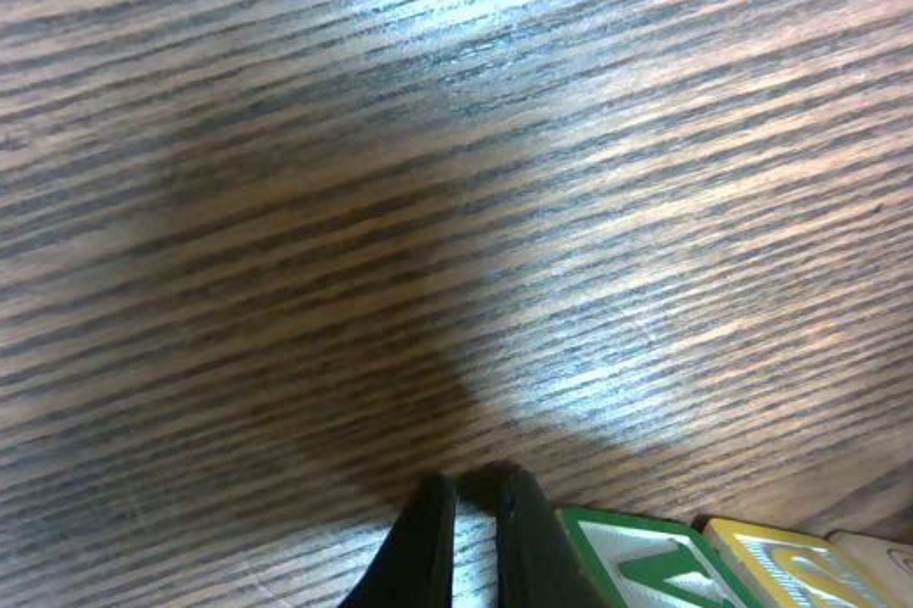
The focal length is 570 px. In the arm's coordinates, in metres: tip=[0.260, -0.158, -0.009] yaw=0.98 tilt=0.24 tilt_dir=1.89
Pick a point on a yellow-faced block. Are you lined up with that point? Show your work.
Yellow-faced block: at (803, 579)
Spot straight below the gripper: (460, 495)
Error right in the picture ≈ 0.056 m
Error up in the picture ≈ -0.011 m
Picture right, in the arm's axes = (cos(yaw), sin(yaw)) = (cos(0.98), sin(0.98)) = (0.557, 0.830)
Picture up, in the arm's axes = (-sin(yaw), cos(yaw)) = (-0.830, 0.557)
Move = error right × picture right + error up × picture up = 0.056 × (0.557, 0.830) + (-0.011) × (-0.830, 0.557) = (0.040, 0.040) m
Target = tip + move = (0.260, -0.158) + (0.040, 0.040) = (0.300, -0.118) m
Length of the move = √(0.040² + 0.040²) = 0.057 m
Lined up (within 0.02 m)? 0.057 ≥ 0.02, so no
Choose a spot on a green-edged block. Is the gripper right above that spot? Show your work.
Green-edged block: at (663, 573)
Spot straight below the gripper: (460, 495)
Error right in the picture ≈ 0.029 m
Error up in the picture ≈ -0.005 m
Picture right, in the arm's axes = (cos(yaw), sin(yaw)) = (cos(0.98), sin(0.98)) = (0.557, 0.830)
Picture up, in the arm's axes = (-sin(yaw), cos(yaw)) = (-0.830, 0.557)
Move = error right × picture right + error up × picture up = 0.029 × (0.557, 0.830) + (-0.005) × (-0.830, 0.557) = (0.020, 0.021) m
Target = tip + move = (0.260, -0.158) + (0.020, 0.021) = (0.280, -0.137) m
Length of the move = √(0.020² + 0.021²) = 0.029 m
Lined up (within 0.02 m)? 0.029 ≥ 0.02, so no
